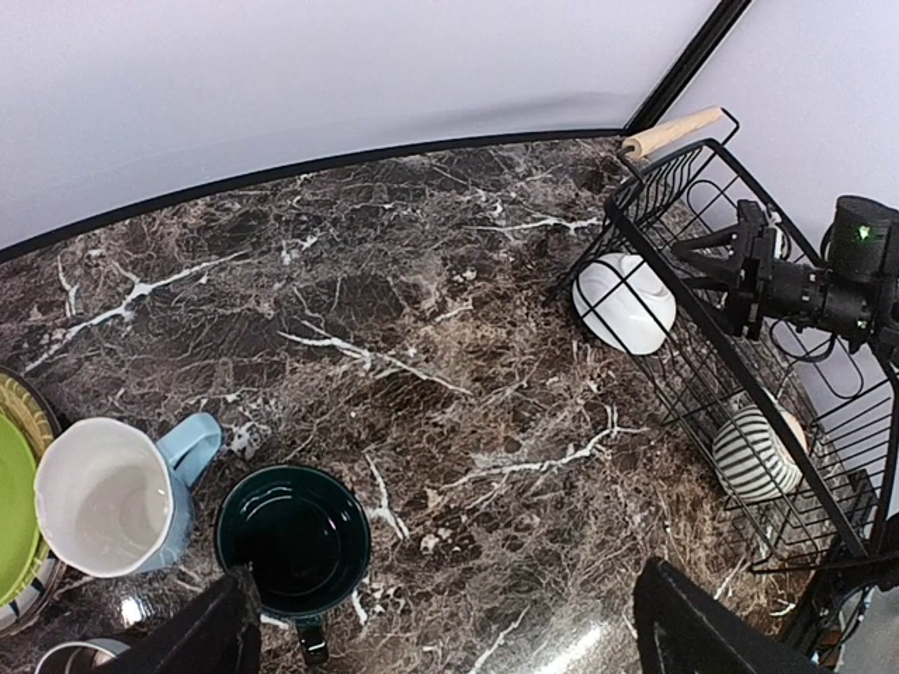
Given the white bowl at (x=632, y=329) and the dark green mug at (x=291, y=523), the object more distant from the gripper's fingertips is the white bowl.
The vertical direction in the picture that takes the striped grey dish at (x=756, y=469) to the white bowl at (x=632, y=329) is up.
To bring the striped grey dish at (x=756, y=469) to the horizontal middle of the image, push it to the left.
